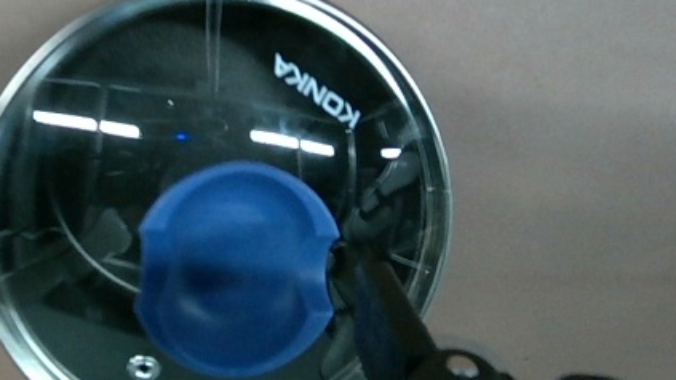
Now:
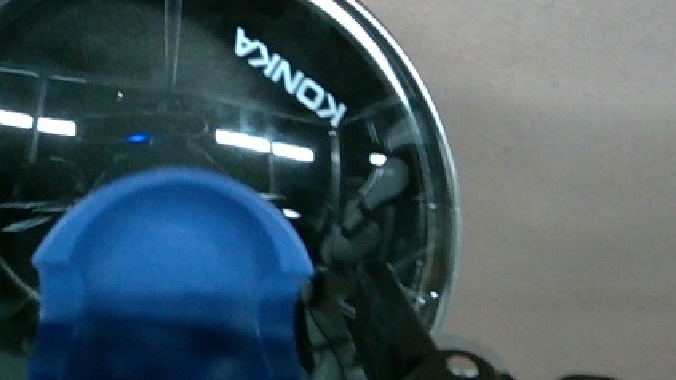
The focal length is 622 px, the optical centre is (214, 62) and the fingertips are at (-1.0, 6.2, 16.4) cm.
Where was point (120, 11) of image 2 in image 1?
[169, 34]
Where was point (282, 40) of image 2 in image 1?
[309, 62]
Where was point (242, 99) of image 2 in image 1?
[272, 105]
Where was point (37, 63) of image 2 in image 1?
[101, 76]
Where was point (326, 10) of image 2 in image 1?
[344, 38]
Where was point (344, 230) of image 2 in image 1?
[362, 212]
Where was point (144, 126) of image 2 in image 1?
[192, 128]
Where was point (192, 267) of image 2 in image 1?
[252, 232]
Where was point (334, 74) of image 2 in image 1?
[351, 87]
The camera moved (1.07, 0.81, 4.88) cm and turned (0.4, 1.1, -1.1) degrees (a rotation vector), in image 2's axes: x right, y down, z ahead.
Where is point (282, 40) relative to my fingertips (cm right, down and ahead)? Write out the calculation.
Match in image 1: (309, 62)
Lens distortion: small
Corrected for the turn = (309, 62) rotated by (-0.4, -1.1, 1.1) degrees = (297, 68)
Disparity in y = 68 - 40 = 28 px
Pixels from centre = 68 - 62 = 6 px
Depth = (focal length * move down - pixels from centre * move ahead) / disparity = (622 * 0.81 - 6 * 4.88) / 28 = (503.82 - 29.28) / 28 = 474.54 / 28 = 16.9 cm
Right of the camera = (x - centre x) * depth / focal length = (282 - 214) * 16.9 / 622 = 1.8 cm
Down from the camera = (y - centre y) * depth / focal length = (40 - 62) * 16.9 / 622 = -0.6 cm
Offset = (right, down, depth) - fingertips = (1.8, -0.6, 16.9) - (-1.0, 6.2, 16.4) = (2.8, -6.8, 0.5) cm
Between the fingers? no
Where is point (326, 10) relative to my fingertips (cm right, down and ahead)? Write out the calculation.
Match in image 1: (344, 38)
Lens distortion: small
Corrected for the turn = (344, 38) rotated by (-0.4, -1.1, 1.1) degrees = (332, 45)
Disparity in y = 45 - 10 = 35 px
Pixels from centre = 45 - 62 = -17 px
Depth = (focal length * move down - pixels from centre * move ahead) / disparity = (622 * 0.81 - (-17) * 4.88) / 35 = (503.82 - (-82.96)) / 35 = 586.78 / 35 = 16.8 cm
Right of the camera = (x - centre x) * depth / focal length = (326 - 214) * 16.8 / 622 = 3.0 cm
Down from the camera = (y - centre y) * depth / focal length = (10 - 62) * 16.8 / 622 = -1.4 cm
Offset = (right, down, depth) - fingertips = (3.0, -1.4, 16.8) - (-1.0, 6.2, 16.4) = (4.0, -7.6, 0.4) cm
Between the fingers? no
